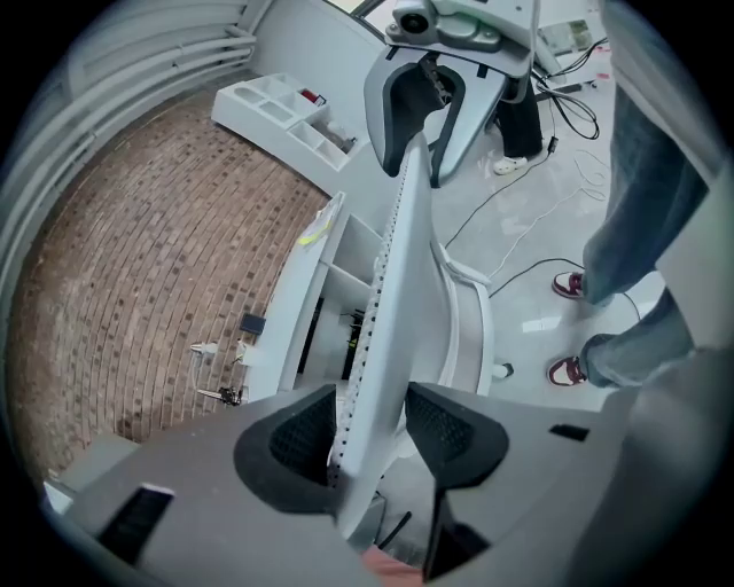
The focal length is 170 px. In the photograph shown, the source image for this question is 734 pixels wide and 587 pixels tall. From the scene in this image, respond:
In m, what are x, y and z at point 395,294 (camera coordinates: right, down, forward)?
(0.009, 0.000, 0.062)

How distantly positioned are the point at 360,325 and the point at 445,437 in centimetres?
125.1

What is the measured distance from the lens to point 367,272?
1.28m

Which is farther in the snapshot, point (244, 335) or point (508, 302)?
point (244, 335)

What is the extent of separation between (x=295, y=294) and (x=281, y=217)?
822 millimetres

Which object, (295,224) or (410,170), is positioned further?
(295,224)

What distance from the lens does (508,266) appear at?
0.75 metres

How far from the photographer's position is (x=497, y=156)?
3.308ft

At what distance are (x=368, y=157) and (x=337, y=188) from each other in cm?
39.1

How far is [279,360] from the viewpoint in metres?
0.50

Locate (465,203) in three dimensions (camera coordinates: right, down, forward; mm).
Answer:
(700, -680, 1096)

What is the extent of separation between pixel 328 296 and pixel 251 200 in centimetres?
87.0

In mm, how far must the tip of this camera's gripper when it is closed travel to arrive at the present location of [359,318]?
1225

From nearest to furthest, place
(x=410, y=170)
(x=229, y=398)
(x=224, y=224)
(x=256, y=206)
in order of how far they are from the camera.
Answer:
(x=410, y=170), (x=229, y=398), (x=224, y=224), (x=256, y=206)

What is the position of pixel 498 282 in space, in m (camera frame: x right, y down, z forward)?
(0.659, -0.066, 0.771)

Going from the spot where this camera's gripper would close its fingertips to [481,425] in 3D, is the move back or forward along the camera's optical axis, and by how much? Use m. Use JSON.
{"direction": "back", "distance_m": 0.060}

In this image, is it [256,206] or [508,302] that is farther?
[256,206]

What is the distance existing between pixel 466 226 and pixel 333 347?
1227 mm

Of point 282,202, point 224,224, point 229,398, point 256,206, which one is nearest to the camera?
point 229,398

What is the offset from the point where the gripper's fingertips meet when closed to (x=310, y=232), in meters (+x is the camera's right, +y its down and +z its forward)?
(-0.274, -0.335, 0.610)

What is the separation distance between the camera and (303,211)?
1239mm

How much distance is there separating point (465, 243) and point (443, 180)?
3.511 ft

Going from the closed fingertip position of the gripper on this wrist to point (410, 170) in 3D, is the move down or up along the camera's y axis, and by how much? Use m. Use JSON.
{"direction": "up", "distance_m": 0.134}

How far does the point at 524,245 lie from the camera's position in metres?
0.72

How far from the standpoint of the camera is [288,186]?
117.0 cm

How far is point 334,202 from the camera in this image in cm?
70.6

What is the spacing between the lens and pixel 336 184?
1261 mm
